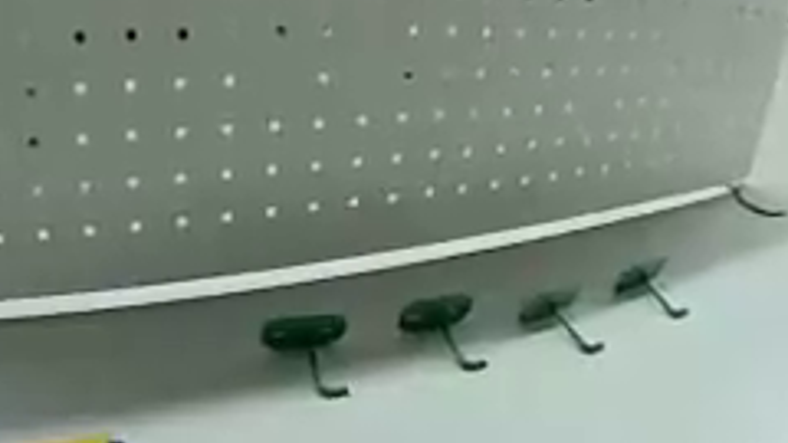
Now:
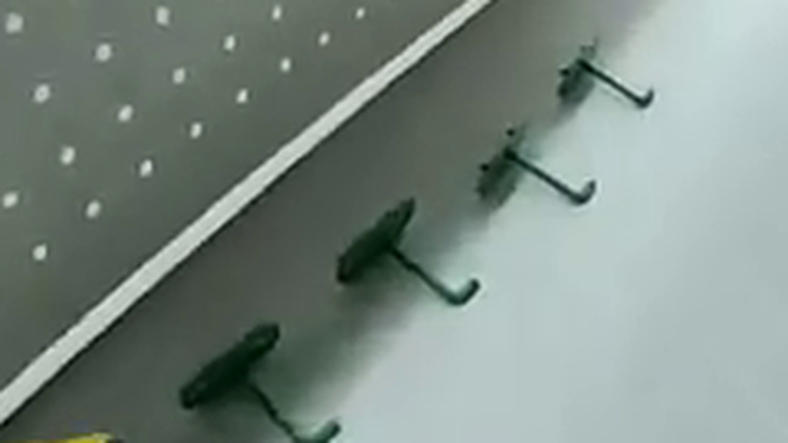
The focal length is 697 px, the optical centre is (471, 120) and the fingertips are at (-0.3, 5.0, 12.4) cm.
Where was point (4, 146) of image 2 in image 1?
[191, 146]
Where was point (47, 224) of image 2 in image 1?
[194, 207]
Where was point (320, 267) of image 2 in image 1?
[387, 313]
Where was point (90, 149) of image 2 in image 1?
[240, 179]
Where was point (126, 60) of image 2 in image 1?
[287, 138]
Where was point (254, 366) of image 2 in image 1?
[319, 344]
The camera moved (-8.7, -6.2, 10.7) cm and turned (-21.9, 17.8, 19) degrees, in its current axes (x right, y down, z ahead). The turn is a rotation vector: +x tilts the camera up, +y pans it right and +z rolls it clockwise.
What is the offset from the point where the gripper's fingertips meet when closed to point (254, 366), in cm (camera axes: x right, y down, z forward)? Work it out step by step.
Match in image 1: (319, 344)
Lens distortion: noticeable, but triangulation still works here
With the camera's turn undone = (319, 344) rotated by (21.9, -17.8, -19) degrees = (132, 158)
Parallax in y = 158 − 366 = -208 px
Pixels from centre = 158 − 120 = 38 px
Depth = (focal length × move down − pixels from centre × move ahead) ÷ parallax = (697 × (-6.2) − 38 × 10.7) ÷ (-208) = (-4321.4 − 406.6) ÷ (-208) = -4728 ÷ (-208) = 22.7 cm
Right of the camera ≈ -7.7 cm
Down from the camera ≈ 8.7 cm
From the fingertips = (right, down, depth) − fingertips = (-7.7, 8.7, 22.7) − (-0.3, 5.0, 12.4) = (-7.4, 3.7, 10.3) cm
If I closed now, would that point be between the fingertips? no
